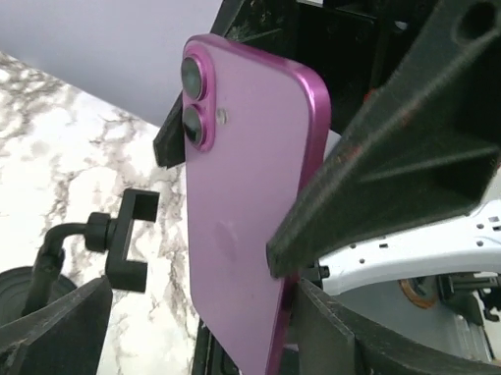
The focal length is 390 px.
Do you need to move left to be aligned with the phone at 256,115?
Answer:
no
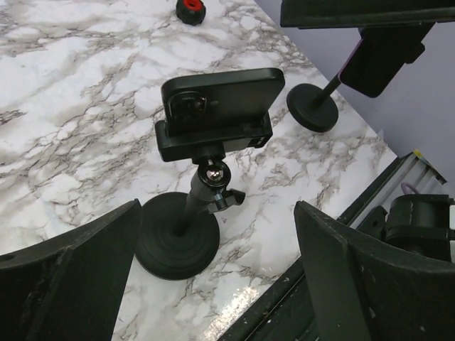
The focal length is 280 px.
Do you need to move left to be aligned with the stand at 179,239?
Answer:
yes
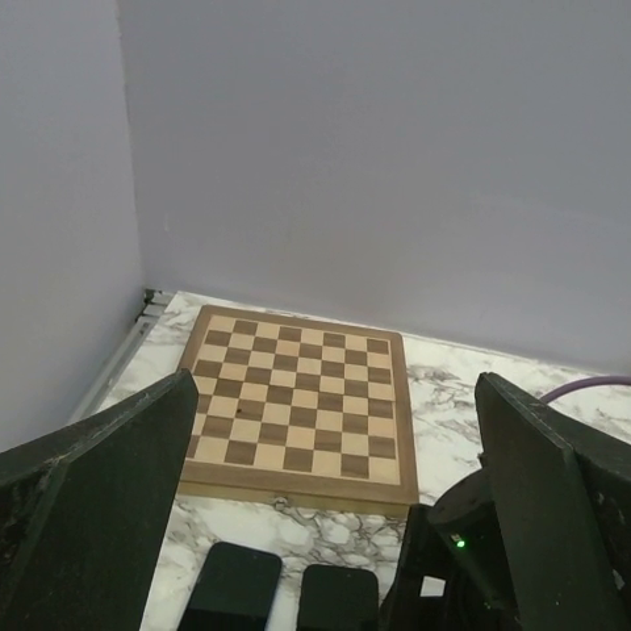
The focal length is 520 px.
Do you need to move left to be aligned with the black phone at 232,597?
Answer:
yes
